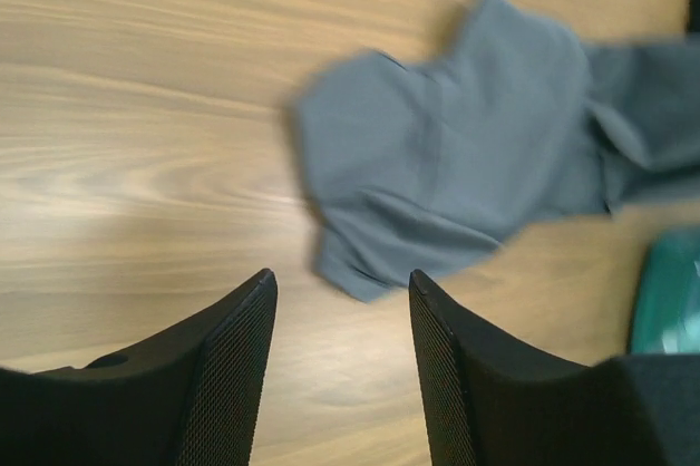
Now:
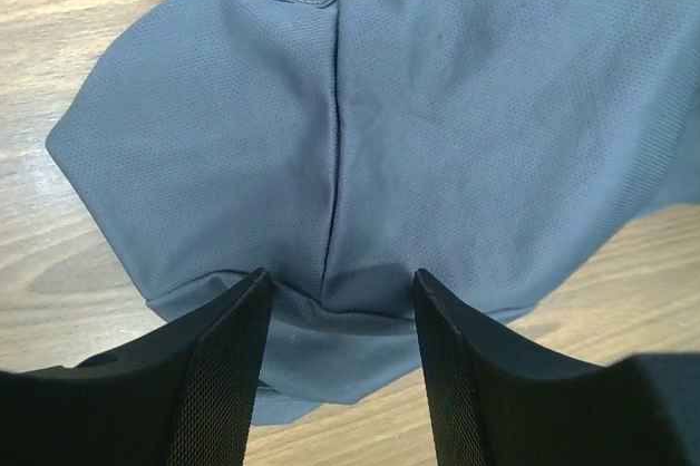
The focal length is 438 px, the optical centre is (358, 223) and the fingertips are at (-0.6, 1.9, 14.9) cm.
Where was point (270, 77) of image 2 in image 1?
[398, 100]
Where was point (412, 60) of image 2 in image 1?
[462, 107]
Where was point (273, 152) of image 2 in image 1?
[398, 134]
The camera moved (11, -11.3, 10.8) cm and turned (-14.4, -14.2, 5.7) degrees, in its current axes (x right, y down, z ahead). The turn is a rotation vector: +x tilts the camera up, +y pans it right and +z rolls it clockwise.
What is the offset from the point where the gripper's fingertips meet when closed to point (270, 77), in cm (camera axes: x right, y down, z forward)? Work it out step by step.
In image 1: (398, 100)
Lens distortion: small
Corrected for the turn = (398, 100) rotated by (14.4, 14.2, -5.7) degrees = (503, -53)
Disparity in x = 503 − 270 = 233 px
Pixels from centre = 503 − 358 = 145 px
Depth = (focal length × move right − pixels from centre × move ahead) / disparity = (438 × 11 − 145 × 10.8) / 233 = (4818 − 1566) / 233 = 3252 / 233 = 14.0 cm
Right of the camera = (x − centre x) × depth / focal length = (270 − 358) × 14.0 / 438 = -2.8 cm
Down from the camera = (y − centre y) × depth / focal length = (77 − 223) × 14.0 / 438 = -4.7 cm
From the fingertips = (right, down, depth) − fingertips = (-2.8, -4.7, 14.0) − (-0.6, 1.9, 14.9) = (-2.2, -6.6, -0.9) cm
If I closed now, would that point be between the fingertips? no
